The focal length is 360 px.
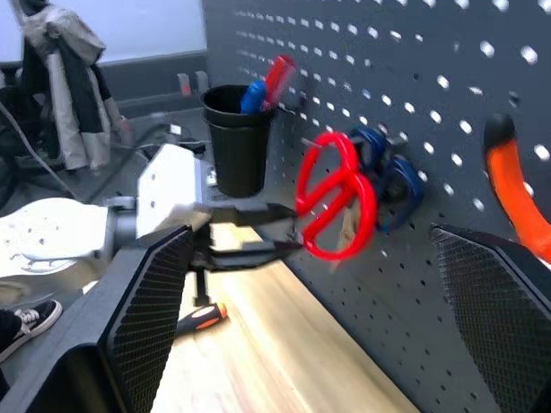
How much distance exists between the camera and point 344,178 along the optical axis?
250mm

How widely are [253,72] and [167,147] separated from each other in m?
0.264

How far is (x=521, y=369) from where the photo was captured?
0.223 feet

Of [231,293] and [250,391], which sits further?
[231,293]

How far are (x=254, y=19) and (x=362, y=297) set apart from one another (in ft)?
1.107

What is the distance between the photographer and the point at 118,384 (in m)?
0.062

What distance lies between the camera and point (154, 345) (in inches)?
3.02

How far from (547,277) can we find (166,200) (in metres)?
0.182

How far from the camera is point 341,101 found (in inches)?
12.02

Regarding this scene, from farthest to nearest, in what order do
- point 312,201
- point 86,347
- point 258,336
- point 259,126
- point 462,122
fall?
point 258,336 > point 259,126 > point 312,201 > point 462,122 > point 86,347

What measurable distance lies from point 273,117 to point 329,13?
106 mm

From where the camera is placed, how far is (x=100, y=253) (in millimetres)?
238

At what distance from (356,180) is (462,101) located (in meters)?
0.078

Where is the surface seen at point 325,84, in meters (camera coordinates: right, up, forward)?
(0.045, 0.111, 0.321)

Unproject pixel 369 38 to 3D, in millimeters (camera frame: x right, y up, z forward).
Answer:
(68, 122, 255)

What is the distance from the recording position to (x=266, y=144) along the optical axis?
38.0cm

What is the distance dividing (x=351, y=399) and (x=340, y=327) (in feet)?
0.300

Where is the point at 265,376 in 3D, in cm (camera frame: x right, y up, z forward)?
(-1.2, -19.4, 40.6)

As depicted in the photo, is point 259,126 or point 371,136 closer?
point 371,136

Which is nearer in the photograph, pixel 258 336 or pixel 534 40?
pixel 534 40

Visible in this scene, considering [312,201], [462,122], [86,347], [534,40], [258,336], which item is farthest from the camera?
[258,336]

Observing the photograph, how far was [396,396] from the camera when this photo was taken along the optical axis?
37.4 centimetres

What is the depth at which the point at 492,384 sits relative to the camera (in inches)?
3.04
